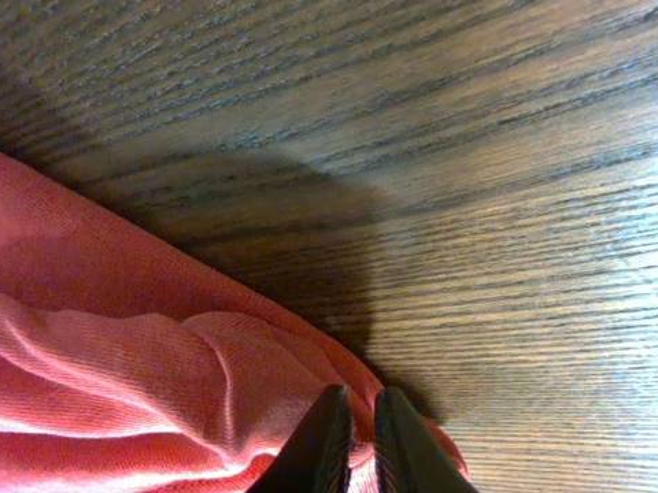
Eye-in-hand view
| further back: the point at (111, 470) or the point at (592, 107) | the point at (111, 470) |
| the point at (117, 390) distance to camera | 9.8 cm |
| the point at (43, 144) range from camera | 11.0 cm |
| measured depth of the point at (581, 422) | 9.6 cm |
| the point at (77, 358) depth from viewpoint | 9.6 cm |
